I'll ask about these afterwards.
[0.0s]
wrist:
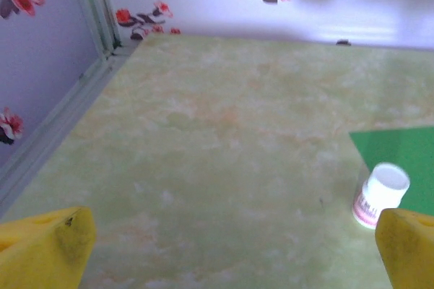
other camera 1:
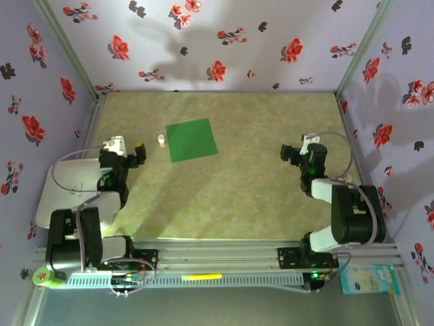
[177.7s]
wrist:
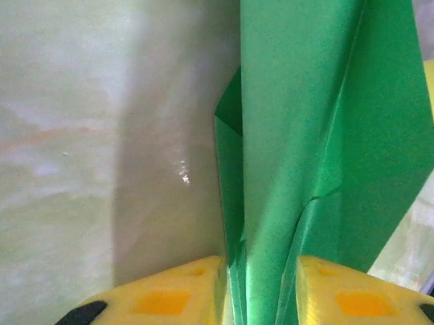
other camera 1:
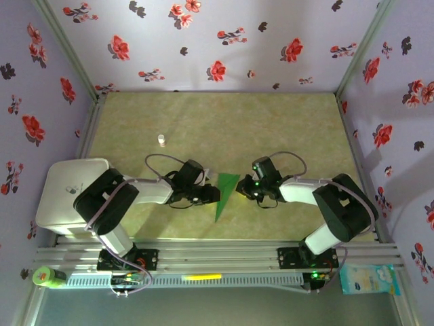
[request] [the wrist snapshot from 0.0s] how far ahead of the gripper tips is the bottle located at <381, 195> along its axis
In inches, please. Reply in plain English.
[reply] Counting only the direction the gripper points, the bottle located at <381, 195> is ahead of the jaw tips by 3.3 in.
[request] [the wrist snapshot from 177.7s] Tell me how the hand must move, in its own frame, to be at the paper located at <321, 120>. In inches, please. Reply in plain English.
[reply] In the end effector's own frame, reaching the paper located at <321, 120> takes a move of 0.8 in to the right, 1.3 in up and 1.0 in forward.
